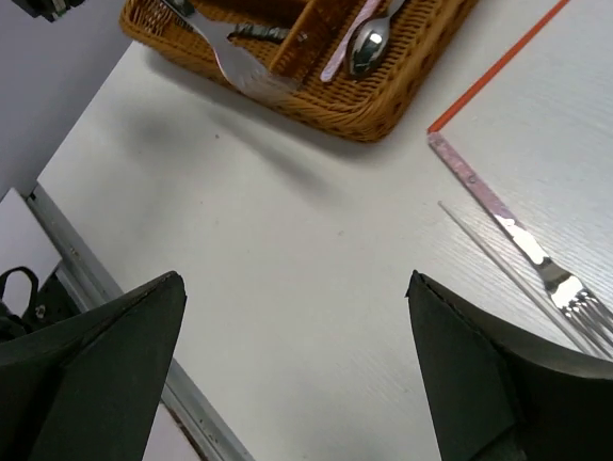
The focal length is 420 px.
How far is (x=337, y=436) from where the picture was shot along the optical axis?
33.5 cm

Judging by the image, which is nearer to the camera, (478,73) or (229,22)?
(478,73)

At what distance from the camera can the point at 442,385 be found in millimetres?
110

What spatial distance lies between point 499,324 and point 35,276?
0.609m

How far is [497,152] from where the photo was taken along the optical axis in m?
0.342

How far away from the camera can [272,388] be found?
37.1 cm

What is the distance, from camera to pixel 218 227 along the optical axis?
1.468 ft

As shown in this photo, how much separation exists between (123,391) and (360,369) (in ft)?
0.874

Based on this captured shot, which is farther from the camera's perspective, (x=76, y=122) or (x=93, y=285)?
(x=76, y=122)

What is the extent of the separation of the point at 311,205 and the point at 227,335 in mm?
150

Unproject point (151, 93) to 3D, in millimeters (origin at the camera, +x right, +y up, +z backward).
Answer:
(-205, 182, -559)

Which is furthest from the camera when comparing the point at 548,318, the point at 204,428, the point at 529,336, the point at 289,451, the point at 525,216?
the point at 204,428

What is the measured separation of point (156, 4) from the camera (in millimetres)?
544

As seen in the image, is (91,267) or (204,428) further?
(91,267)

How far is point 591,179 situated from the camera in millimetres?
306

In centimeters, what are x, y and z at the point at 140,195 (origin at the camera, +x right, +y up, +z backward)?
(-20.4, 4.2, -51.4)

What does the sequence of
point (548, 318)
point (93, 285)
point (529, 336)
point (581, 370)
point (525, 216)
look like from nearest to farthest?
point (581, 370) → point (529, 336) → point (548, 318) → point (525, 216) → point (93, 285)

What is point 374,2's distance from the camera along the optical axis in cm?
41.2

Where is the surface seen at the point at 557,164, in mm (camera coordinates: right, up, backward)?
(195, 51, -319)

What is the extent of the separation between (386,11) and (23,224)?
1.826 ft

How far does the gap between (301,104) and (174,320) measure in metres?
0.266

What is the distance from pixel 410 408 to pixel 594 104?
0.906ft

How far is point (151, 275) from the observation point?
1.543ft
